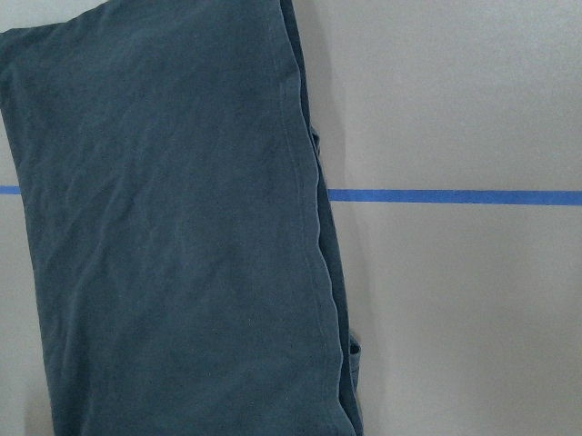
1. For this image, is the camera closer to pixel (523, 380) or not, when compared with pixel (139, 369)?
Yes.
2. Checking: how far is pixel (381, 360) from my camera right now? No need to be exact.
33 cm.
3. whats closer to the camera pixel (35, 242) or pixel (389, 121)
Pixel (389, 121).
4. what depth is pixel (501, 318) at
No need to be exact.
30 cm.
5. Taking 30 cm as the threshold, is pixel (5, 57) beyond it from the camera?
Yes.
